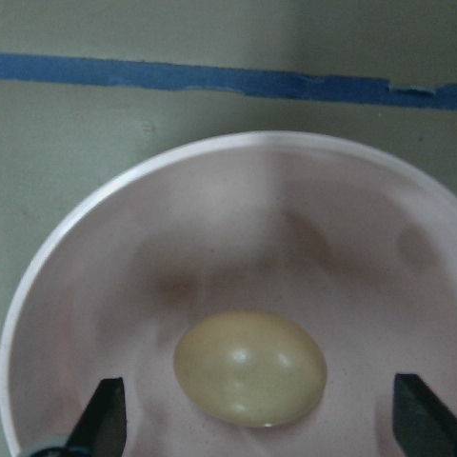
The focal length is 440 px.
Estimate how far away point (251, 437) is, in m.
0.18
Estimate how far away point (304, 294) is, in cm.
18.3
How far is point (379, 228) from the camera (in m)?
0.15
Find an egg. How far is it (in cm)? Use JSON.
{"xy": [249, 367], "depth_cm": 15.3}
